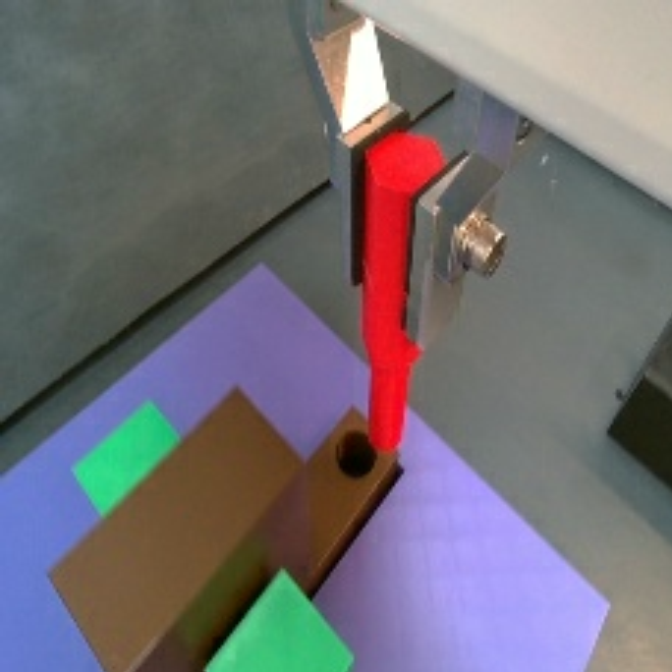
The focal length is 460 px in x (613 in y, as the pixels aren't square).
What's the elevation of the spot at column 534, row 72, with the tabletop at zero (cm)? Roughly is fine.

It's 22 centimetres up.

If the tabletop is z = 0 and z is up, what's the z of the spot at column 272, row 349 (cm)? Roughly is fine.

Its height is 5 centimetres.

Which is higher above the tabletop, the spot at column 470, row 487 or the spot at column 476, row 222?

It's the spot at column 476, row 222.

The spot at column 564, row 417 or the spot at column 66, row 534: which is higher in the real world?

It's the spot at column 66, row 534.

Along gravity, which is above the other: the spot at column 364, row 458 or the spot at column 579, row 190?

The spot at column 364, row 458 is higher.

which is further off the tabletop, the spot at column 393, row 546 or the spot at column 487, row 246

It's the spot at column 487, row 246.

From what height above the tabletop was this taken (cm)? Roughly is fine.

The camera is at 25 centimetres.

